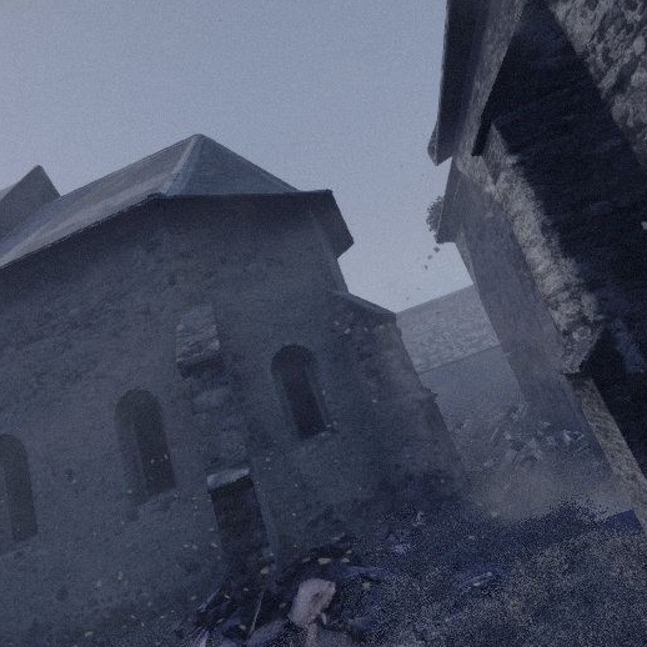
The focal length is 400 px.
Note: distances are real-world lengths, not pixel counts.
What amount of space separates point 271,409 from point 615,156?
6296 millimetres

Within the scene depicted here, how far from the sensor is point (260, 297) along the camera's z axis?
8256 millimetres

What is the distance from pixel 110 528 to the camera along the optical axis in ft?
23.9

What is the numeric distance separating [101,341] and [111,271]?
139cm

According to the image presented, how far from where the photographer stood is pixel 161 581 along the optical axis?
697 centimetres

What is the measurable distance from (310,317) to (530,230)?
212 inches

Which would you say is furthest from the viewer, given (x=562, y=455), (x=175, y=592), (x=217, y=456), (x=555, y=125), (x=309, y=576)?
(x=562, y=455)

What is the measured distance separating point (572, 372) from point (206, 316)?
570cm

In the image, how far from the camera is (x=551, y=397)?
10.7 metres

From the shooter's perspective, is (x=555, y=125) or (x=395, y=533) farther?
(x=395, y=533)

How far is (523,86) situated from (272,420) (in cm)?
630

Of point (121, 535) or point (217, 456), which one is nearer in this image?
point (217, 456)

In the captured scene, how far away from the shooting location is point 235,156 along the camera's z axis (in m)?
11.1

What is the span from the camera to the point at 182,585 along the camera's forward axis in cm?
688

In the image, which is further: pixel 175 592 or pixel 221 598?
pixel 175 592

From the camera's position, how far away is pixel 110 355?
7763 mm

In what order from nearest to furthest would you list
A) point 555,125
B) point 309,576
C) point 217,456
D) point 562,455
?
point 555,125
point 309,576
point 217,456
point 562,455

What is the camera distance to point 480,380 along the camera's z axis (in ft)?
103

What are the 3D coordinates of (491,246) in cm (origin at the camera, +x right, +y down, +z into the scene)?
(449, -207, 1048)

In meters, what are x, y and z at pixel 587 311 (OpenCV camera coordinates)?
(2.30, -0.11, 3.43)

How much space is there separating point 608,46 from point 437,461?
655 centimetres

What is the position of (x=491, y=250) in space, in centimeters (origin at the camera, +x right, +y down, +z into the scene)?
(454, -200, 1060)

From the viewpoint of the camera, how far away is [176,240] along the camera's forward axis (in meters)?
7.89
